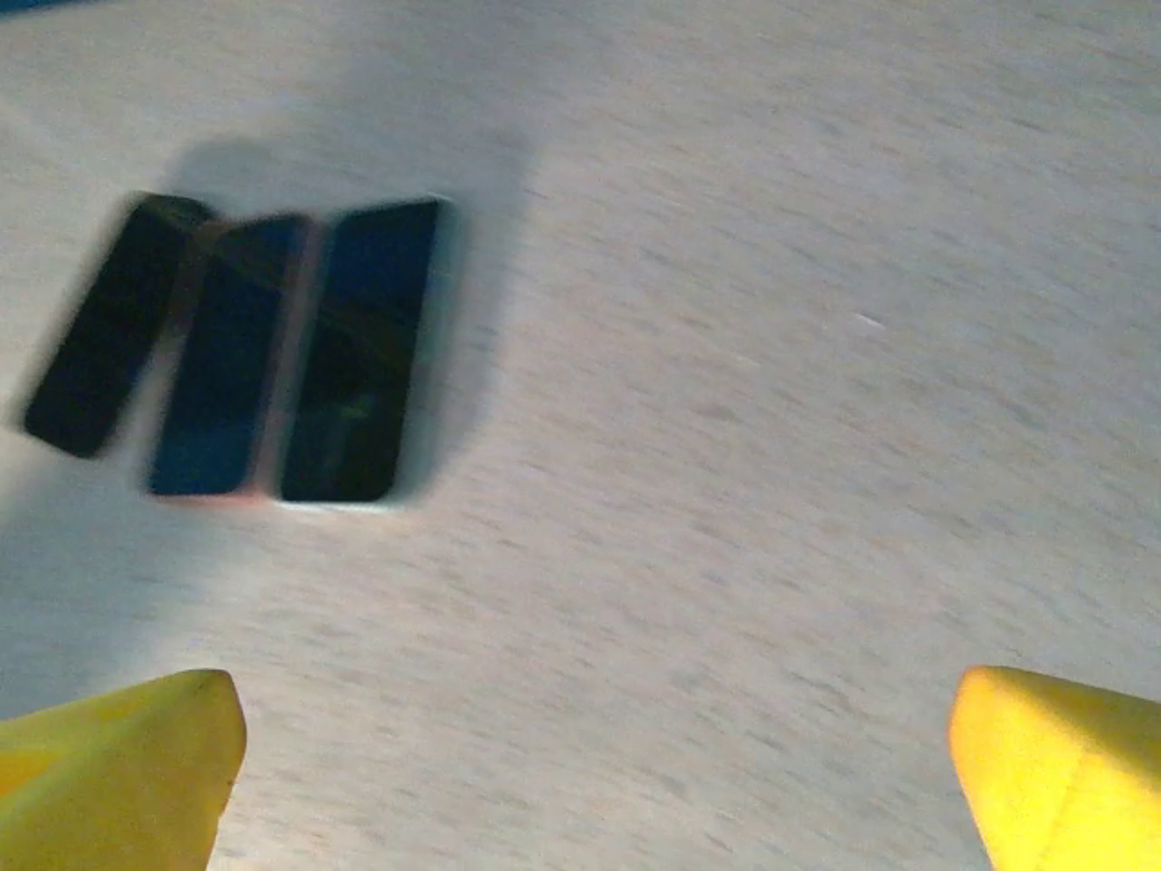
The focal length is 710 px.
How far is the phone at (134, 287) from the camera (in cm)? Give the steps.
Real size ≈ 15.1 cm
Edge pixels: (56, 445), (179, 199)
Size in pixels = √((179 − 56)² + (445 − 199)²) = 275 px
Distance = focal length × real size / size in pixels = 710 × 15.1 / 275 = 39.0 cm
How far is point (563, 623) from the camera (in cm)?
25.8
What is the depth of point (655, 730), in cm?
23.6
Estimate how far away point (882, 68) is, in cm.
29.0
